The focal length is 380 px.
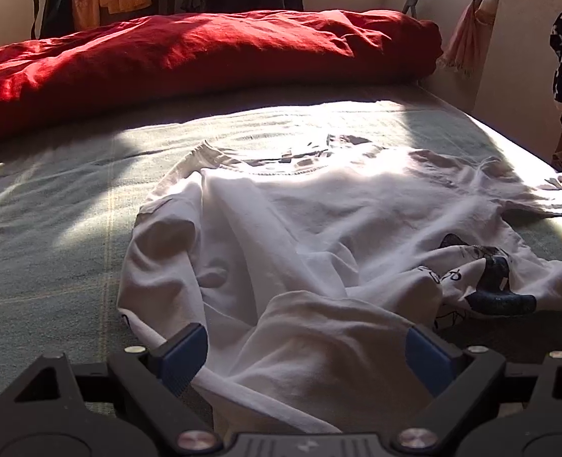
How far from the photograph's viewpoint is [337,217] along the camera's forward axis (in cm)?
37.6

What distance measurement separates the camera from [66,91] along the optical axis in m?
0.58

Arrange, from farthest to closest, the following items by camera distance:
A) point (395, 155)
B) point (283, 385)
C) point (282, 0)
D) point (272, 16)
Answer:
point (282, 0) > point (272, 16) > point (395, 155) > point (283, 385)

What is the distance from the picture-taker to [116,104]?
24.73 inches

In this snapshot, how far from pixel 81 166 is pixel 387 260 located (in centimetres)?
42.7

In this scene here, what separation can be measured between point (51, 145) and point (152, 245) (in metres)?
0.42

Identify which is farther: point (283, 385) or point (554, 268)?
point (554, 268)

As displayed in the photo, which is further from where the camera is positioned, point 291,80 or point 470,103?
point 470,103

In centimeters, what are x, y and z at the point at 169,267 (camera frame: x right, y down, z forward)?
(-8.2, 2.8, 26.8)

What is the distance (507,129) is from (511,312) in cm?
172.2

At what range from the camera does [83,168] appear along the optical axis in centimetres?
47.2

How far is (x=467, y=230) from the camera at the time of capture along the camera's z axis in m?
0.36

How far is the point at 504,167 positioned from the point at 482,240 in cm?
24.0

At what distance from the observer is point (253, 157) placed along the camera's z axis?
19.07 inches

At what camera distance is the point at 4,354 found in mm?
231

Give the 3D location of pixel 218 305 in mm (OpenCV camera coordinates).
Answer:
(-48, 59, 284)

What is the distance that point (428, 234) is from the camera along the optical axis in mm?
340

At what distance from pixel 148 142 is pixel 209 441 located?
54.2 centimetres

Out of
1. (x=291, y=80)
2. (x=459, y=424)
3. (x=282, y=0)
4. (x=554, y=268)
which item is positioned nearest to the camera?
(x=459, y=424)

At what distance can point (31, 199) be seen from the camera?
41.2cm

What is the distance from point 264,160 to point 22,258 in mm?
317

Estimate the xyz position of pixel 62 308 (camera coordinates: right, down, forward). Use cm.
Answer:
(-18.5, 6.5, 27.4)

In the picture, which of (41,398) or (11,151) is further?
(11,151)
